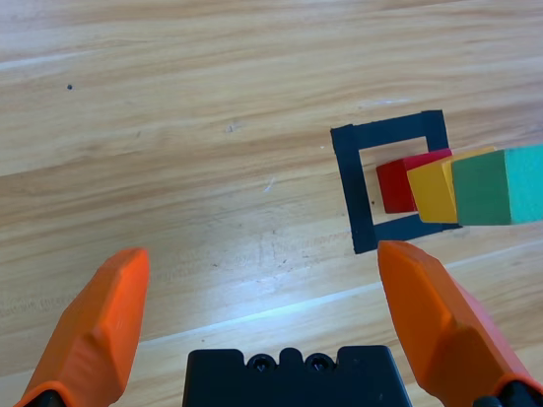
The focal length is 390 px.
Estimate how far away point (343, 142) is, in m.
0.313
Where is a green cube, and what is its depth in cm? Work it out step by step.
Location: (508, 185)
Opposite edges: (503, 150), (512, 222)
Size in pixels = √((512 - 503)² + (222 - 150)²) = 73 px
Physical size ≈ 3.8 cm
Distance from the camera = focal length · physical size / size in pixels = 390 · 3.8 / 73 = 20.3 cm
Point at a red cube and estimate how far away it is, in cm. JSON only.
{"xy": [397, 199], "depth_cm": 30.2}
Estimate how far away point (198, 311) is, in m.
0.297
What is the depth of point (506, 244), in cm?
33.9
